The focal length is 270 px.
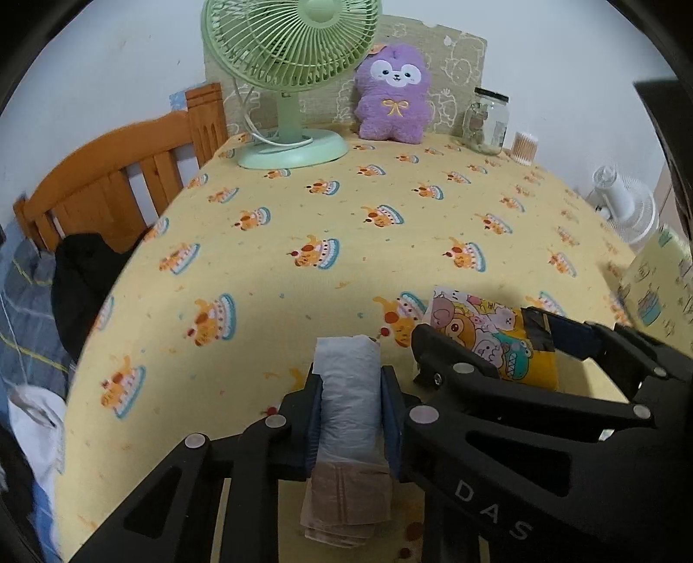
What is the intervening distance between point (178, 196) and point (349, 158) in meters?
0.239

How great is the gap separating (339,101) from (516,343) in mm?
555

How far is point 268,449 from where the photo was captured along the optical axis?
0.218 ft

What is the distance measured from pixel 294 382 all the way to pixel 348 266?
9.0 centimetres

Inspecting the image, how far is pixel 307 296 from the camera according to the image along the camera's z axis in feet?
0.541

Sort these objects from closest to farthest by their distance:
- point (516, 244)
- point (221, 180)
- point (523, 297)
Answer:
point (523, 297), point (516, 244), point (221, 180)

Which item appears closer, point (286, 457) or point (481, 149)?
point (286, 457)

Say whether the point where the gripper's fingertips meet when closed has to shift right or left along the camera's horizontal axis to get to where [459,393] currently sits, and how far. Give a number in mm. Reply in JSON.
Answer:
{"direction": "right", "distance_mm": 34}

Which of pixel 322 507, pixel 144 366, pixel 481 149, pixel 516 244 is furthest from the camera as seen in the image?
pixel 481 149

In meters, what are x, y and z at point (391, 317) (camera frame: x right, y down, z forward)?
(0.025, 0.009, 0.156)

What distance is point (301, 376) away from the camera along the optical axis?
13.0 centimetres

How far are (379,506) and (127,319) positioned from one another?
7.80 inches

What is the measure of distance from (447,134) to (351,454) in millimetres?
646

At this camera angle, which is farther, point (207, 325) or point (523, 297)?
point (523, 297)

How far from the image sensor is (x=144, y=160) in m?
0.418

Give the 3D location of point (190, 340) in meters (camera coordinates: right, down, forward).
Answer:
(-0.096, 0.023, 0.139)

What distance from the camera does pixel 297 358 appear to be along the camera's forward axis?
0.448ft

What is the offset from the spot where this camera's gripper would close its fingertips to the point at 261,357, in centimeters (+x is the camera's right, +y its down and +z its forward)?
(-4.7, -0.5, 0.5)

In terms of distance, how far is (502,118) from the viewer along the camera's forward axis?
365mm

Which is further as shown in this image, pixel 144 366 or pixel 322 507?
pixel 144 366

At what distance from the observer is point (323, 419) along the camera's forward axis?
0.097 metres

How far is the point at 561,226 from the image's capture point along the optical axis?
0.839 feet

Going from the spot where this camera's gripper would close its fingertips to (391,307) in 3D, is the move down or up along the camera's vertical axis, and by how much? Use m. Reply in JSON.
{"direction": "up", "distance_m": 0.032}

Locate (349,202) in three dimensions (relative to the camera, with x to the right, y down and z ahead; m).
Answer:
(0.000, -0.098, 0.248)

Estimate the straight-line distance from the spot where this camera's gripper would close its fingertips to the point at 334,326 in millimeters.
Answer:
30

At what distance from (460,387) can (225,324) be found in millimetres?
132

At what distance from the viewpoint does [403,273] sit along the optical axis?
18.1 cm
